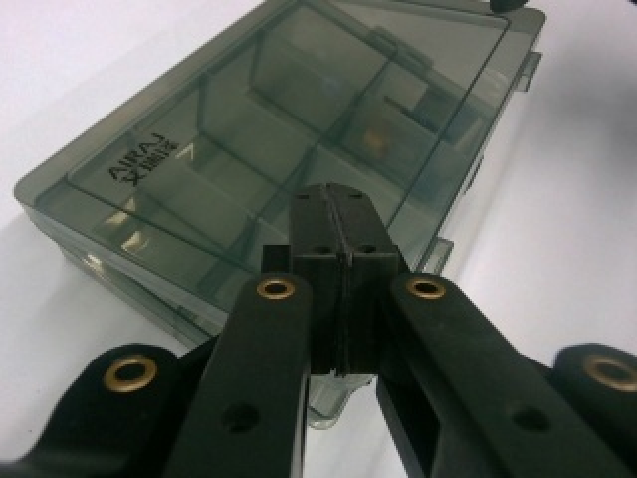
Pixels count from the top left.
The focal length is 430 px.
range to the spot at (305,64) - 9.0 inches.
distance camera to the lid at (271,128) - 8.5 inches.
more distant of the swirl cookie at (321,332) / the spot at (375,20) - Can't see any swirl cookie.
